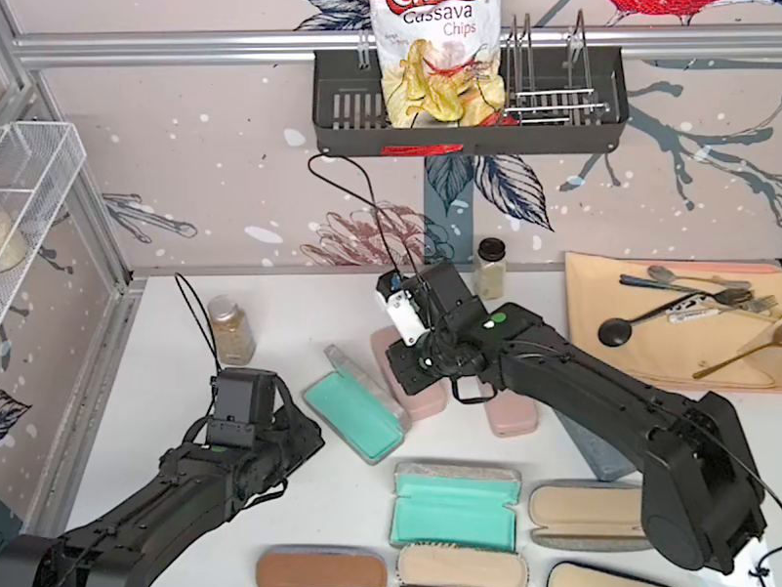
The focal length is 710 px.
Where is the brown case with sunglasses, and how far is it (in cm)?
(307, 585), 86.7 cm
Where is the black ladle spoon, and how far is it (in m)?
(614, 331), 1.136 m
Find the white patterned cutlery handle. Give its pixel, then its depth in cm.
(694, 308), 115.9 cm
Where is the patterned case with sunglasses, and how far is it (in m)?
(462, 585), 0.866 m
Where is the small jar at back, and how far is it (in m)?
(492, 282), 1.151 m
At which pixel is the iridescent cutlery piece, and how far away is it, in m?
(655, 284), 1.205 m
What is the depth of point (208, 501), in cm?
61.9
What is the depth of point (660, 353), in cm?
111.1
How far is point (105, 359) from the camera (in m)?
1.142
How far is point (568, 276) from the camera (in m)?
1.195
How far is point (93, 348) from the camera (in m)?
1.191
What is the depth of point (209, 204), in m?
1.176
